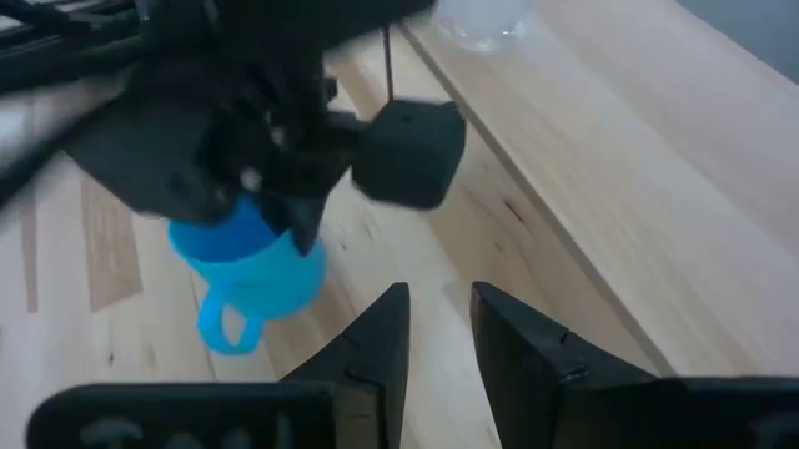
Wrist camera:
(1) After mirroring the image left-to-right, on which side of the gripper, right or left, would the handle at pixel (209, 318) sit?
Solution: Right.
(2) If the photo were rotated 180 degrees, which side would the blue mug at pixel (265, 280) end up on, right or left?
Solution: Right.
